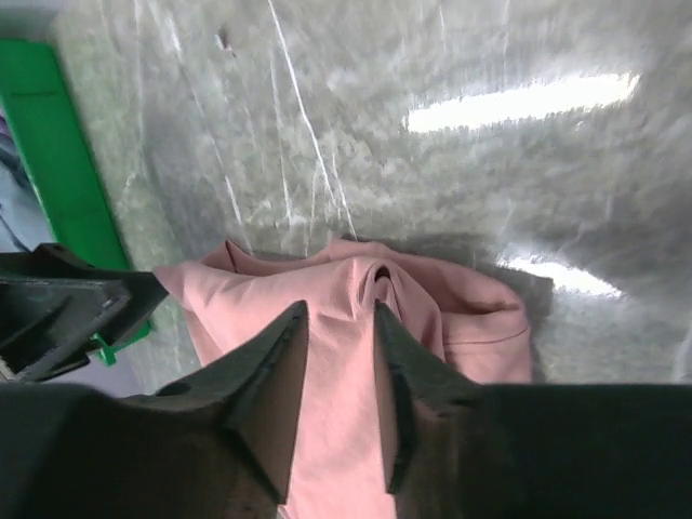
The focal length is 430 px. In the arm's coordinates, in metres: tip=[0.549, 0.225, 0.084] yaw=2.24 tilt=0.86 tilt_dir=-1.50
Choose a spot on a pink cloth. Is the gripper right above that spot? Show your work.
Pink cloth: at (462, 314)
Where the gripper would land: (382, 287)
Error right in the image ≈ 0.021 m
Error up in the image ≈ -0.015 m
Image right, in the arm's axes = (cos(yaw), sin(yaw)) = (cos(2.24), sin(2.24)) = (-0.620, 0.784)
Image up, in the arm's axes = (-sin(yaw), cos(yaw)) = (-0.784, -0.620)
Move = error right × image right + error up × image up = 0.021 × (-0.620, 0.784) + (-0.015) × (-0.784, -0.620) = (-0.001, 0.026) m
Goal = tip + move = (0.549, 0.225) + (-0.001, 0.026) = (0.548, 0.251) m
Distance to move = √((-0.001)² + 0.026²) = 0.026 m
Lined up (within 0.02 m)? 0.026 ≥ 0.02, so no
